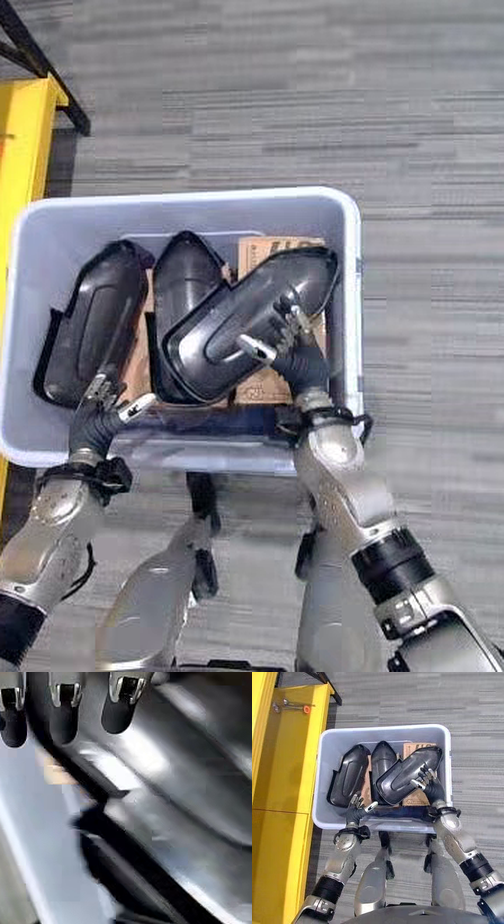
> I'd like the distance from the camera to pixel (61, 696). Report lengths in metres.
0.154
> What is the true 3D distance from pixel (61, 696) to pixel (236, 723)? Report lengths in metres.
0.142
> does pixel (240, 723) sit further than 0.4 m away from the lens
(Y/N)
N
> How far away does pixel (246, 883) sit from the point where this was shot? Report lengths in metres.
0.302
